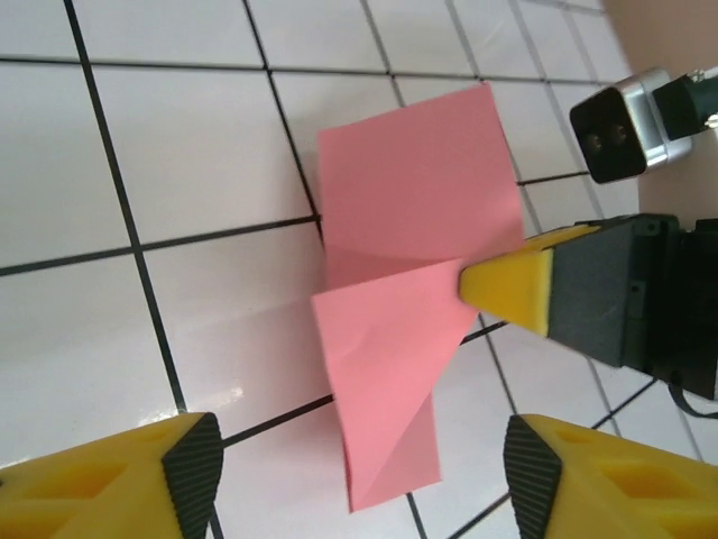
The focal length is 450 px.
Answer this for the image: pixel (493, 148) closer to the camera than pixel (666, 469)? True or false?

false

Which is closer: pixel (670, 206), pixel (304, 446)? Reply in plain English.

Pixel (670, 206) is nearer.

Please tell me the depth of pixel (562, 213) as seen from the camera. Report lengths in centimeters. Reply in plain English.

The depth is 39.2 cm.

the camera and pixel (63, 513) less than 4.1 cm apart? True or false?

false

